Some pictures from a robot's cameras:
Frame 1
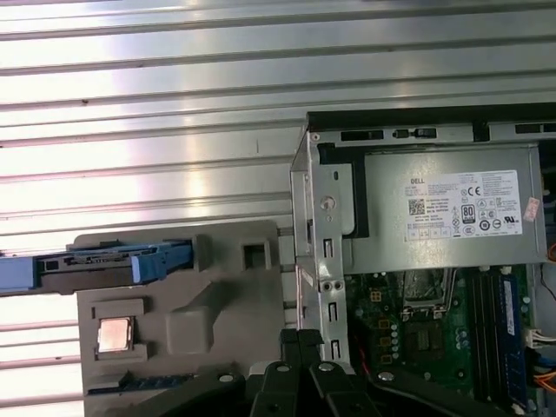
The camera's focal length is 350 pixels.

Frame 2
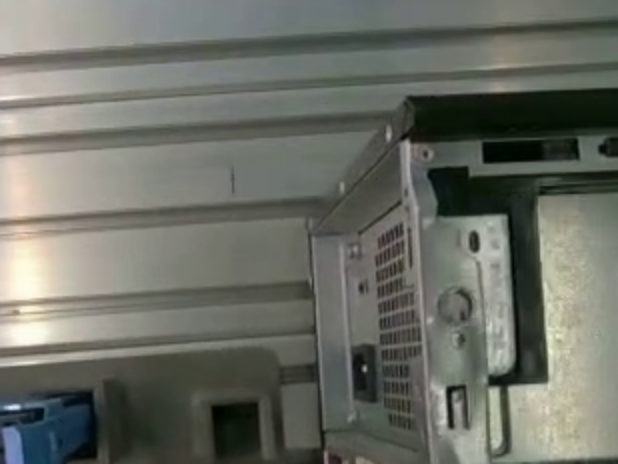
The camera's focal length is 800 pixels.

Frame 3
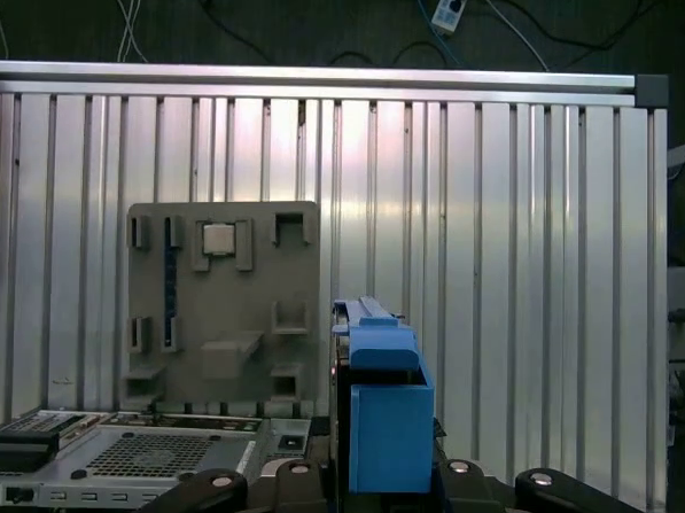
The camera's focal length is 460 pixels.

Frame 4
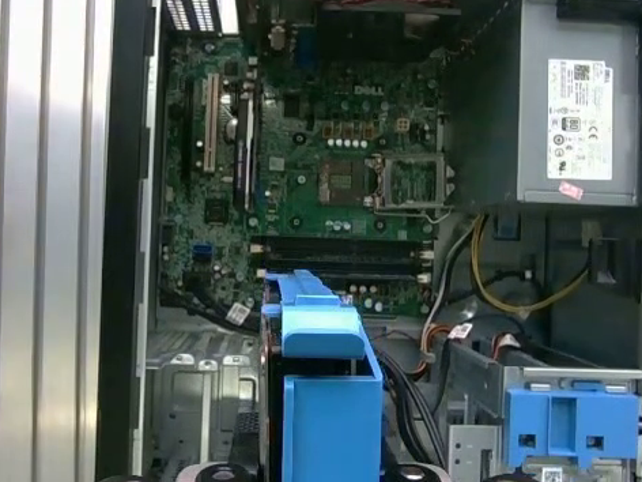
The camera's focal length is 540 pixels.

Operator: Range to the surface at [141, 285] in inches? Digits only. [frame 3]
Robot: 19.4
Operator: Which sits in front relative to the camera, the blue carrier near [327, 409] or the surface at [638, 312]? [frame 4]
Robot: blue carrier near [327, 409]
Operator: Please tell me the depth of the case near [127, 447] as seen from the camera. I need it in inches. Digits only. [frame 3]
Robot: 15.5
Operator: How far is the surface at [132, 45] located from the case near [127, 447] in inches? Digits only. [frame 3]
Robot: 52.4
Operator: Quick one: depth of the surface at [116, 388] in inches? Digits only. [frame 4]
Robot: 12.3
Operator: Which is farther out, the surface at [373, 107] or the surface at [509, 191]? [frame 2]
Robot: surface at [373, 107]
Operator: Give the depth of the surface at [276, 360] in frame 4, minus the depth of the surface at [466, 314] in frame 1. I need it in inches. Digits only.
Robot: -9.6
